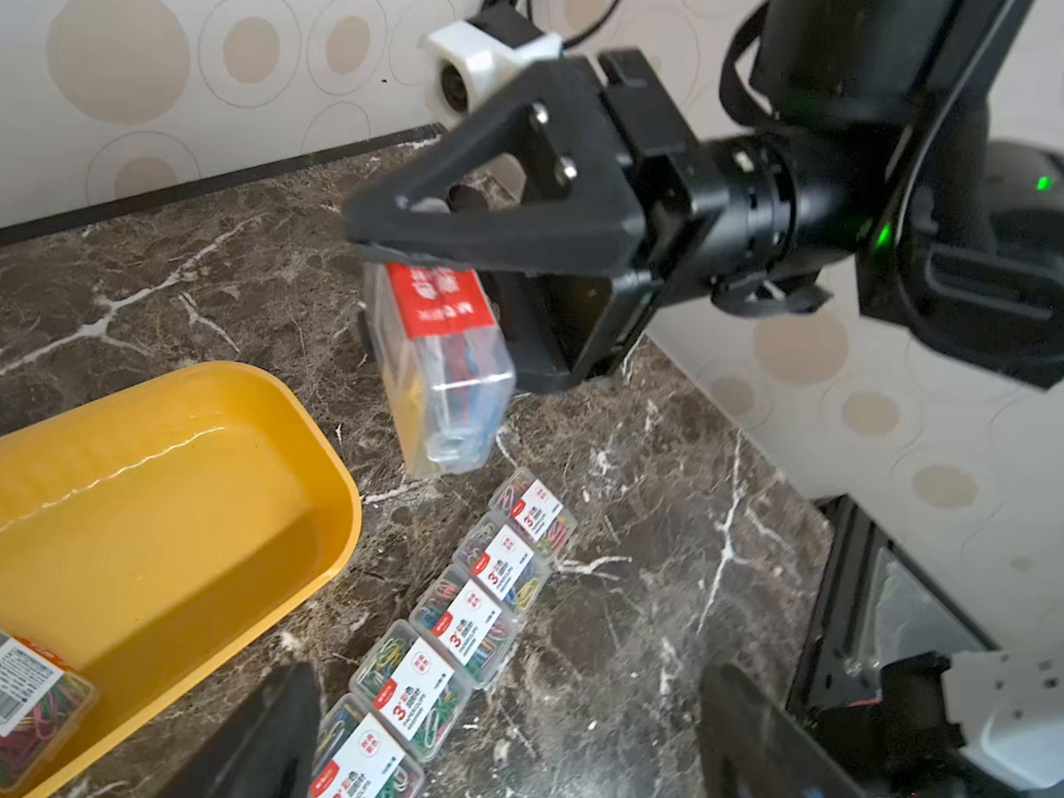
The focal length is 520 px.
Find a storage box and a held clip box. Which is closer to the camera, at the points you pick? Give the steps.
Storage box: pixel (128, 508), depth ≈ 34.5 cm
Held clip box: pixel (443, 378), depth ≈ 13.4 cm
Comparison: 13.4 < 34.5
Closer: held clip box
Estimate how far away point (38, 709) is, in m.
0.268
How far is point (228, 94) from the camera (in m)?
0.507
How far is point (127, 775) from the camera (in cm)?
28.7
